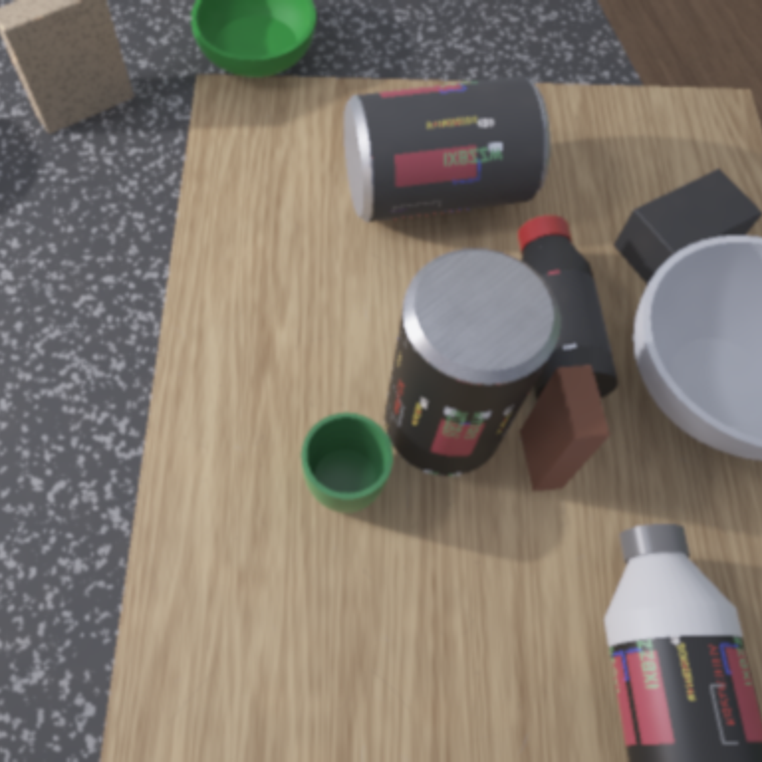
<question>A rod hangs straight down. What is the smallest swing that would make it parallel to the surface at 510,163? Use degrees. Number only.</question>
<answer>30</answer>
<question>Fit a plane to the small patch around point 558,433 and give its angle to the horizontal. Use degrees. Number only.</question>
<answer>90</answer>
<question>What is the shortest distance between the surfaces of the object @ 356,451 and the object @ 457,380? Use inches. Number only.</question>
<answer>0.4</answer>
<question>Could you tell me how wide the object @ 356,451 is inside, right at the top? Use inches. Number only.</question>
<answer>1.6</answer>
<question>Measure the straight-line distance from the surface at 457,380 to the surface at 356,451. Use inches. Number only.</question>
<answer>4.6</answer>
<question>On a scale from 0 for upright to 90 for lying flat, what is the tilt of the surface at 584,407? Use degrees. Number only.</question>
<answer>90</answer>
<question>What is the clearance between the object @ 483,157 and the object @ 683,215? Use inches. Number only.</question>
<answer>2.1</answer>
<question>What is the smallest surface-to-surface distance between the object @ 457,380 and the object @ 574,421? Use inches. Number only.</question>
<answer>0.4</answer>
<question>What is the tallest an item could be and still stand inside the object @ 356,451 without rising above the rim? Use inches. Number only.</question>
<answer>1.4</answer>
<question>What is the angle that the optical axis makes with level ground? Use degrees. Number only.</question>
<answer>64</answer>
